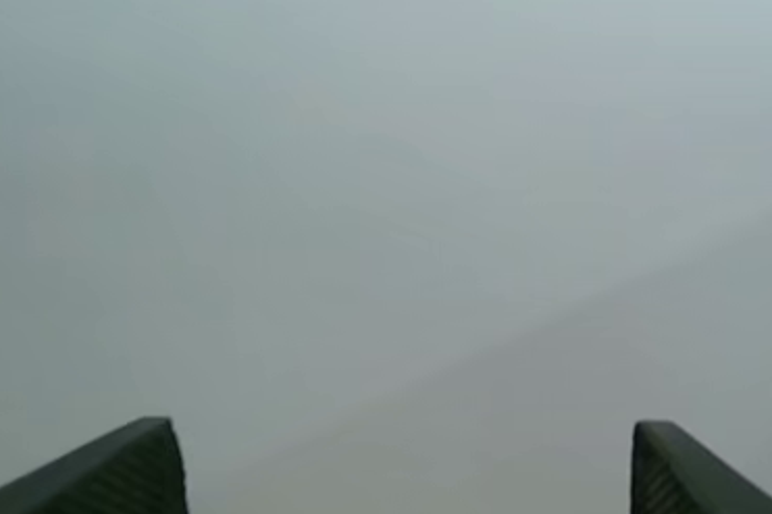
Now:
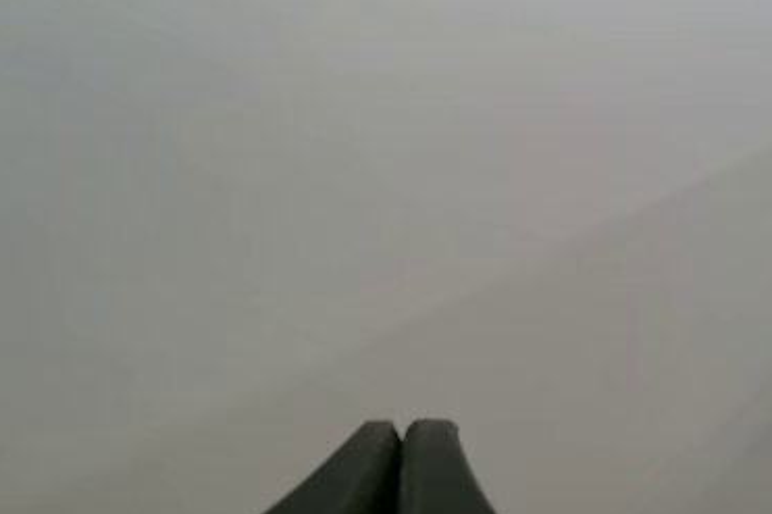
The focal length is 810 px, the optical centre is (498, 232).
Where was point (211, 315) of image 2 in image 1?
[204, 379]
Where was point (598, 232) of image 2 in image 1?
[603, 291]
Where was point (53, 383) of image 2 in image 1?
[38, 452]
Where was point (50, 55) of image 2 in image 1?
[44, 115]
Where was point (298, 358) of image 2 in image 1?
[294, 423]
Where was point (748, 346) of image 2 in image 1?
[756, 406]
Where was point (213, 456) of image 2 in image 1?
out of view
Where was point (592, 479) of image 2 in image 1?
out of view
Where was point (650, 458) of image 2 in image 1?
out of view
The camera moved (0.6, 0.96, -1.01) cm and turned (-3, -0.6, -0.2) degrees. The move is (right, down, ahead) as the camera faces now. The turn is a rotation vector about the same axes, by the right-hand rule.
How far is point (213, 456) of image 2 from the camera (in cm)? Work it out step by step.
Same point in image 1: out of view, so can't triangulate
Depth: about 47.0 cm
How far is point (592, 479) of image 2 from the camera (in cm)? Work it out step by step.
Same point in image 1: out of view, so can't triangulate
Depth: about 52.5 cm
